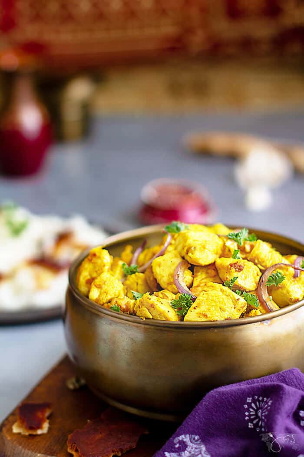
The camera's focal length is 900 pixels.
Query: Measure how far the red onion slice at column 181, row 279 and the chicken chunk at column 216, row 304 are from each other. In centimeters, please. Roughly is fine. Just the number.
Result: 4
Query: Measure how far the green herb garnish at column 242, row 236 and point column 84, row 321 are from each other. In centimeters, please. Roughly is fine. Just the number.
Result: 13
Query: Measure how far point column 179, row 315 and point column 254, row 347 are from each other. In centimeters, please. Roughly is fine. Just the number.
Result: 6
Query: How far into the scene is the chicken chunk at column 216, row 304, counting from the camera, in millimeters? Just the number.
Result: 604
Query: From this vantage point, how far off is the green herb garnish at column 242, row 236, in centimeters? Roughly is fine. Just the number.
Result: 66
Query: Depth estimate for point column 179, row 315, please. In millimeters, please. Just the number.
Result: 616
